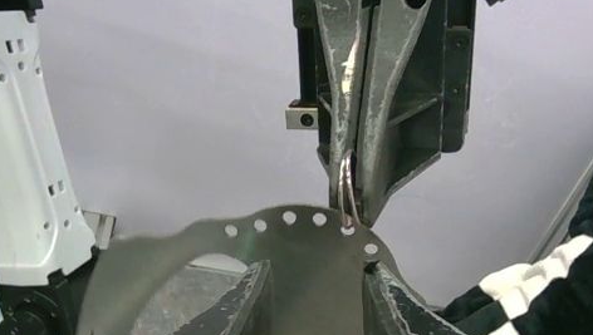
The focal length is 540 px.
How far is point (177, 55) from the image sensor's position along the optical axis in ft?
2.291

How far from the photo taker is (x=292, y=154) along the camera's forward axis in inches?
30.89

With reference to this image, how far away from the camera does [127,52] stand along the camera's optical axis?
68.7cm

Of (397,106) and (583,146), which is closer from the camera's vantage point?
(397,106)

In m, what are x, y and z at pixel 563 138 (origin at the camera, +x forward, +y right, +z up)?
(0.848, 0.426, 0.046)

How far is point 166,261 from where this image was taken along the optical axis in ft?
0.534

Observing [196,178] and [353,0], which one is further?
[196,178]

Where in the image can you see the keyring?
(347,187)

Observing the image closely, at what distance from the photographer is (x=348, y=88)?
0.177 meters

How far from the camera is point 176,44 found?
0.692 meters

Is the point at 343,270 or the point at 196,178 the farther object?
the point at 196,178

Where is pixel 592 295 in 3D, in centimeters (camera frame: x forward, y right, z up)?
(55.1, 31.5, -13.6)

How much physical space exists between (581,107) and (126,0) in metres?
0.669

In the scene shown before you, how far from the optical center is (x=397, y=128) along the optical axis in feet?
0.662

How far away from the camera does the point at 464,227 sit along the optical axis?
89.5 centimetres

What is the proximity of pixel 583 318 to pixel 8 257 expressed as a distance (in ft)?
1.774

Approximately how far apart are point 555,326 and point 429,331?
0.553 metres

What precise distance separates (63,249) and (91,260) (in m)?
0.035
